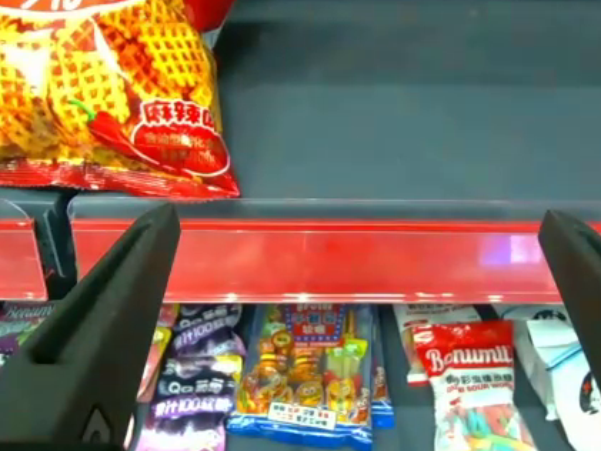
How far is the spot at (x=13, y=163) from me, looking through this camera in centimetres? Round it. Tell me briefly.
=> In this image, the depth of the spot at (x=13, y=163) is roughly 22 cm.
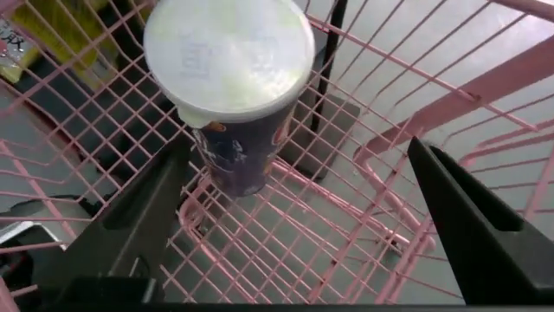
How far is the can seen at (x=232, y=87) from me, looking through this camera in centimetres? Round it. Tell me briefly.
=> In this image, the depth of the can seen at (x=232, y=87) is roughly 12 cm.
